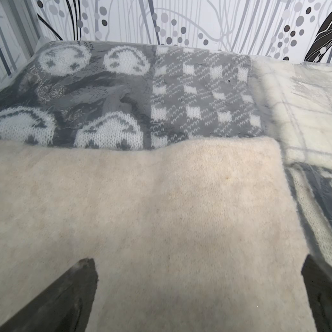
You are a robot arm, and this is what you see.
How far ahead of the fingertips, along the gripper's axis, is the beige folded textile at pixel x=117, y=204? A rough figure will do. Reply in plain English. Only counting the approach direction, the beige folded textile at pixel x=117, y=204 is forward of the fingertip plane by 2 inches.
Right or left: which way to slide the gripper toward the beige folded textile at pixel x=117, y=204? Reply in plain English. From the hand's current position, the beige folded textile at pixel x=117, y=204 is to the left.
